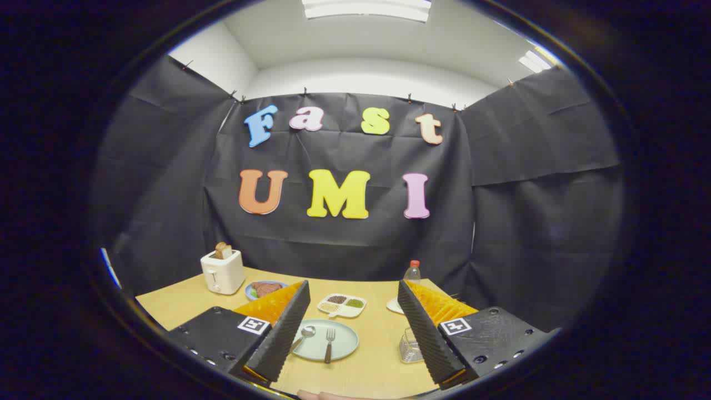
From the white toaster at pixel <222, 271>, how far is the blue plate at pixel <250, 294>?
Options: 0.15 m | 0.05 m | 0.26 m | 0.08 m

0.15 m

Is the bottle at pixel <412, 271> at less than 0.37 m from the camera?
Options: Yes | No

No

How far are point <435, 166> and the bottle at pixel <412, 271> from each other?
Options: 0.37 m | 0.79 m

0.79 m

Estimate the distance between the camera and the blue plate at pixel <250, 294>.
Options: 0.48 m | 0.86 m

0.48 m

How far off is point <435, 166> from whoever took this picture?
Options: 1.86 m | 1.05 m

1.05 m

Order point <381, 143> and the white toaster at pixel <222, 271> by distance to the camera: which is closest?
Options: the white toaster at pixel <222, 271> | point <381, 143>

the white toaster at pixel <222, 271>

